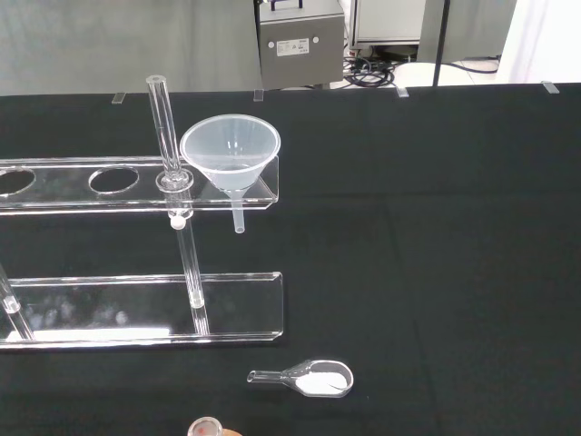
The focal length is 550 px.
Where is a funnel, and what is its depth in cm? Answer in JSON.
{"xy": [230, 155], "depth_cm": 53.1}
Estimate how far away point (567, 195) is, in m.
0.813
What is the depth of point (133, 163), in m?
0.537
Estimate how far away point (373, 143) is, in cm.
92.3
